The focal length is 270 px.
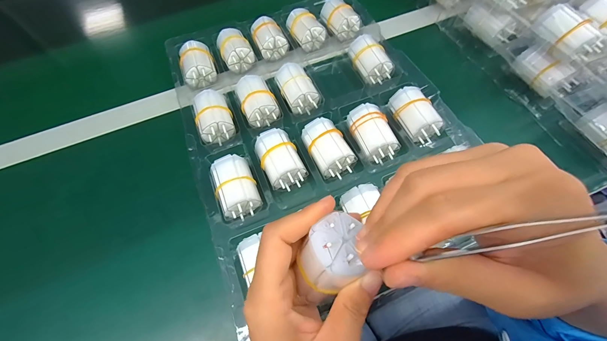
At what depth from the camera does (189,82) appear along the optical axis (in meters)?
0.352

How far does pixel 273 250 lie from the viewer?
15.2 centimetres

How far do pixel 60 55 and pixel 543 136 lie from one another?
55.07 inches

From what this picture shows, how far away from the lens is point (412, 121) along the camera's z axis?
0.963ft

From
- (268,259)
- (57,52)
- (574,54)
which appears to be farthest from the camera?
(57,52)

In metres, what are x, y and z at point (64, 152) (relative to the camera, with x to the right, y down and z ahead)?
(-0.276, -0.021, 0.316)

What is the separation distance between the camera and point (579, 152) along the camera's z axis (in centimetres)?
29.1

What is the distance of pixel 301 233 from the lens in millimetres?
159

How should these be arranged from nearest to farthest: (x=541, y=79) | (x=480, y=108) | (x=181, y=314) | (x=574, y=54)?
(x=181, y=314) → (x=574, y=54) → (x=541, y=79) → (x=480, y=108)

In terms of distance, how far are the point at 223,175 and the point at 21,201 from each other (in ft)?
0.800

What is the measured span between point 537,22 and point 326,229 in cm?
34.8

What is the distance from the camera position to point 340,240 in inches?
6.10

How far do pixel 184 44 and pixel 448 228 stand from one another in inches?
15.52

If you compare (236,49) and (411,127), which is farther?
(236,49)

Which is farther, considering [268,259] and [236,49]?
[236,49]

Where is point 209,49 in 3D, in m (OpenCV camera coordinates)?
(-0.129, -0.167, 0.376)

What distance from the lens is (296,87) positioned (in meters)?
0.314

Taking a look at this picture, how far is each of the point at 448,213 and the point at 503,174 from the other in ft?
0.110

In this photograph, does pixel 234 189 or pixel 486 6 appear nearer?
pixel 234 189

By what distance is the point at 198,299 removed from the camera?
9.73 inches

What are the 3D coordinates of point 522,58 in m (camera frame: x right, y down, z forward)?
(0.264, -0.135, 0.330)

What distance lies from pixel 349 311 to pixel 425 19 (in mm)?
429

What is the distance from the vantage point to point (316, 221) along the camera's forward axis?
0.530 ft
